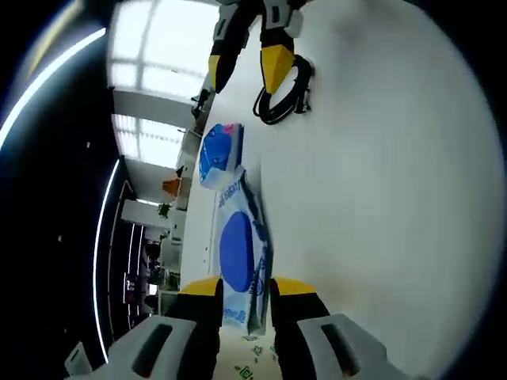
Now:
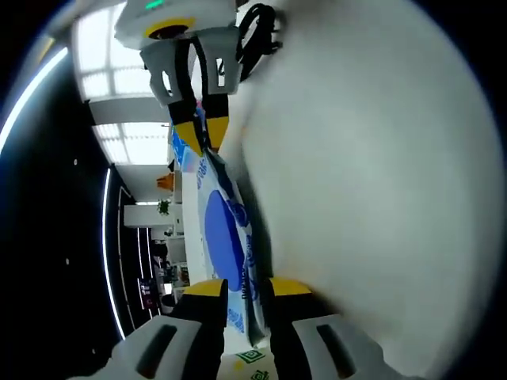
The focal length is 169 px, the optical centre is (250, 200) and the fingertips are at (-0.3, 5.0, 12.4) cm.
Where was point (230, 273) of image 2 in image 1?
[239, 278]
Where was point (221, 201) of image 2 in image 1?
[243, 221]
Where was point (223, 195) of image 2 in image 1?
[250, 217]
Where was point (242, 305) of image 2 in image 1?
[247, 300]
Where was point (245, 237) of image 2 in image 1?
[261, 247]
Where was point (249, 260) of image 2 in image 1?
[262, 264]
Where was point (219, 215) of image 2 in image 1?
[239, 231]
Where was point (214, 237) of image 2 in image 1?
[228, 248]
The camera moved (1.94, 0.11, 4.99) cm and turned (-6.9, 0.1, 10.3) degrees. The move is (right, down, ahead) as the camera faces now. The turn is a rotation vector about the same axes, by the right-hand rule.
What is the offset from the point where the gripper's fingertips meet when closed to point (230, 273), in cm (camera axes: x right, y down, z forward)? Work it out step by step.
Match in image 1: (239, 278)
Lens distortion: too large to triangulate
Depth by eye ≈ 16.2 cm
Right of the camera ≈ -2.1 cm
Down from the camera ≈ 7.6 cm
Offset = (right, down, depth) - fingertips = (-2.1, 7.6, 16.2) - (-0.3, 5.0, 12.4) = (-1.8, 2.6, 3.8) cm
Between the fingers? no
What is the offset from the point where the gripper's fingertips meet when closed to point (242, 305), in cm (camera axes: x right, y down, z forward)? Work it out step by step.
Match in image 1: (247, 300)
Lens distortion: too large to triangulate
Depth by eye ≈ 14.4 cm
Right of the camera ≈ -0.8 cm
Down from the camera ≈ 10.4 cm
Offset = (right, down, depth) - fingertips = (-0.8, 10.4, 14.4) - (-0.3, 5.0, 12.4) = (-0.5, 5.4, 2.0) cm
Between the fingers? no
